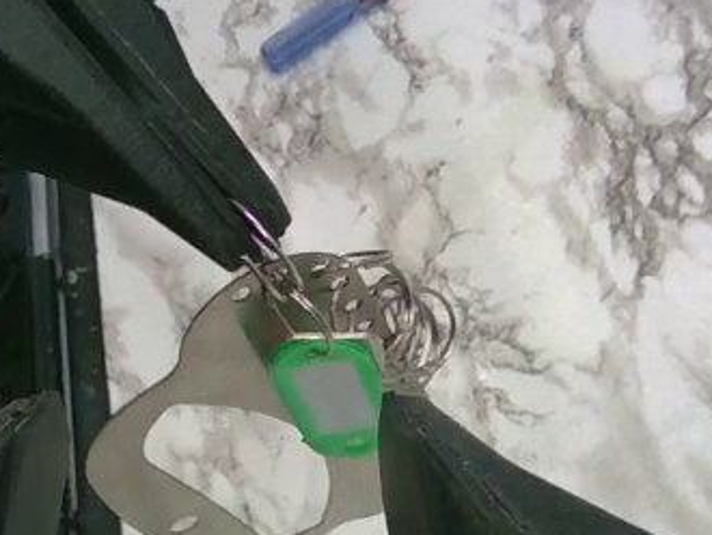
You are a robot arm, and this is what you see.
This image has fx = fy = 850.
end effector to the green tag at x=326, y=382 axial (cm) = 1.9
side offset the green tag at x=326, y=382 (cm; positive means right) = 2.2
